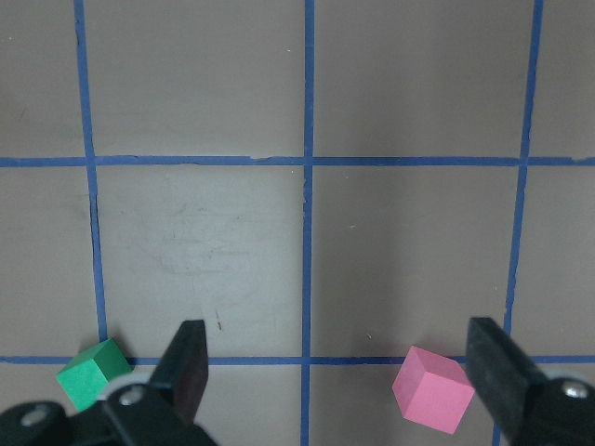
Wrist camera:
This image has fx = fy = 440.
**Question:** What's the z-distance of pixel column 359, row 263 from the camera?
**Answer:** roughly 500 millimetres

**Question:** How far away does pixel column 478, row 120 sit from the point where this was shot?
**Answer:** roughly 473 millimetres

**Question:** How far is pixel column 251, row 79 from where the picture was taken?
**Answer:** roughly 462 millimetres

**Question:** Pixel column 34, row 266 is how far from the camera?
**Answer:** roughly 495 millimetres

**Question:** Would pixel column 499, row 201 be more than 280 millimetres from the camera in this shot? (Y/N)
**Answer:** Y

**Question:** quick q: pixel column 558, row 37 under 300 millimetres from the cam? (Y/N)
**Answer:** N

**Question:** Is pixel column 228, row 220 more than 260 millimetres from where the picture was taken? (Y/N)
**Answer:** Y

